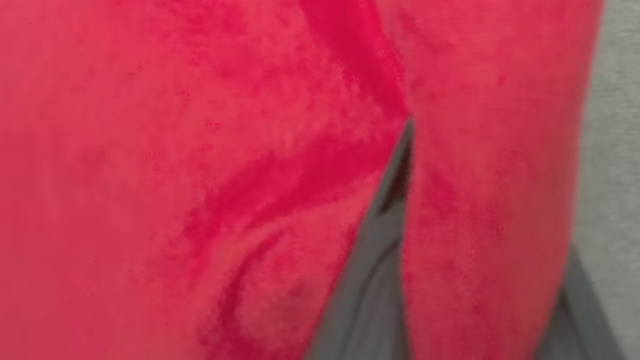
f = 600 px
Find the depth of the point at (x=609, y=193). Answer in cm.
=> 15
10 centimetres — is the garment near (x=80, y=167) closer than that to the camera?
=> Nope
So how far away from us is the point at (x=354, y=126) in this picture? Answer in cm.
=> 13
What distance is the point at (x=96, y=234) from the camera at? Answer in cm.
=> 14
